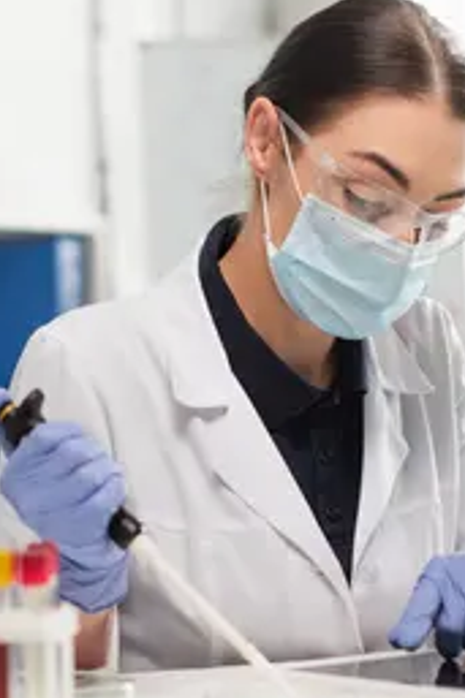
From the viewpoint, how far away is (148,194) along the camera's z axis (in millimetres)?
4532

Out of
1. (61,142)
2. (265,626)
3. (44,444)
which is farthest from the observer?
(61,142)

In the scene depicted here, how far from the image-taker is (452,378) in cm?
233

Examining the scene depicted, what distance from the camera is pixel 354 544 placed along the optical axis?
2108 millimetres

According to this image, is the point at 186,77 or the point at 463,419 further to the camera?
the point at 186,77

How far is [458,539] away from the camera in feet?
7.55

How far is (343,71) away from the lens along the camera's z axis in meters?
2.12

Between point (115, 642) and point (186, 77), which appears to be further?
point (186, 77)

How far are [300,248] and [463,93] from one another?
0.22 metres

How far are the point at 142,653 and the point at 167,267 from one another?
2525 mm

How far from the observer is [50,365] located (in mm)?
2134

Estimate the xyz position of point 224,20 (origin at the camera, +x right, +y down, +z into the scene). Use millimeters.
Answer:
(-19, -725, 4784)

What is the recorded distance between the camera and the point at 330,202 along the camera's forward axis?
6.89ft

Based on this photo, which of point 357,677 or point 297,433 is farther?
point 297,433

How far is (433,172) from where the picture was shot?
6.77ft

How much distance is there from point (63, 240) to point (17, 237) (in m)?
0.11

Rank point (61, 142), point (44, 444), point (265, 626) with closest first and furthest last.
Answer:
point (44, 444) → point (265, 626) → point (61, 142)

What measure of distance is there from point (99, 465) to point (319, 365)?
0.59 metres

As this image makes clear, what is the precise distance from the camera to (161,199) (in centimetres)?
453

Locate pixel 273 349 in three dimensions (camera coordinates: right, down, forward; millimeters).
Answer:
(41, 0, 2195)

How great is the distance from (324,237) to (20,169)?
7.58ft

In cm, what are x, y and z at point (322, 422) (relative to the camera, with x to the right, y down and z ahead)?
(9, 7, 219)

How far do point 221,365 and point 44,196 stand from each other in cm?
229
